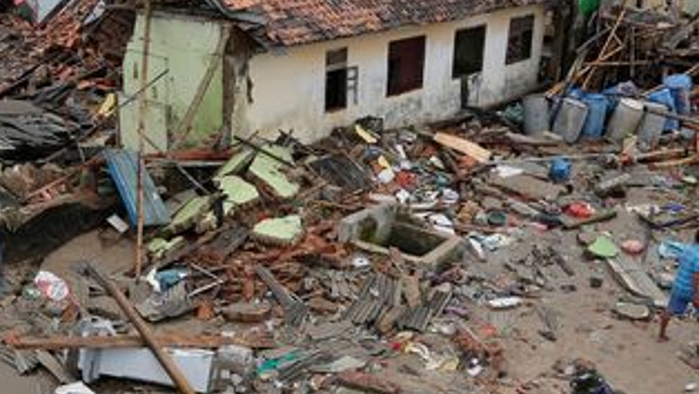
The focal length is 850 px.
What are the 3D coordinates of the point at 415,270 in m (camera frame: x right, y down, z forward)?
(0.89, 1.03, 12.03)

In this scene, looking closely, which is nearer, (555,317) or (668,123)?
(555,317)

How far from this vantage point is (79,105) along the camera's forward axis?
18497 mm

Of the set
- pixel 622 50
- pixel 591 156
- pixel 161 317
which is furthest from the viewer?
pixel 622 50

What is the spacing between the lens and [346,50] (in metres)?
16.1

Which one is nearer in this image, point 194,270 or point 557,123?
point 194,270

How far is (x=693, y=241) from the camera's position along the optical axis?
551 inches

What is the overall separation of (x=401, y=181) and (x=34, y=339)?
756cm

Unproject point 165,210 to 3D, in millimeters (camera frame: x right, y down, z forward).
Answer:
(-2838, 204, 12840)

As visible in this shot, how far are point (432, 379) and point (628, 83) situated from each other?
40.6 ft

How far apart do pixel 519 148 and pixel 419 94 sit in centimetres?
231

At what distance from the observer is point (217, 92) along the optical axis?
14.4m

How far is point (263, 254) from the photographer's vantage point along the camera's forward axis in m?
12.1

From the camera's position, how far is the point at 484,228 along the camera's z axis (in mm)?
13913

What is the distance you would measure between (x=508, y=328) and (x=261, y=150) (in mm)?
5228

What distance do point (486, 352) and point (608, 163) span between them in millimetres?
7917

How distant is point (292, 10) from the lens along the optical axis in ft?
49.0

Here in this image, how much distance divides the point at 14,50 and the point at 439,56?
506 inches

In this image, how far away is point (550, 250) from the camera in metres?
13.3

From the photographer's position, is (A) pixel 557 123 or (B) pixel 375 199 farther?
(A) pixel 557 123

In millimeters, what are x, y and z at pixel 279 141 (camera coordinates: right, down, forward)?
(-1264, -976, 15007)

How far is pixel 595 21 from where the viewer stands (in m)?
22.4

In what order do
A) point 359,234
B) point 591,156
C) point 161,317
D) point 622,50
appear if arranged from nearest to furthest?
point 161,317, point 359,234, point 591,156, point 622,50
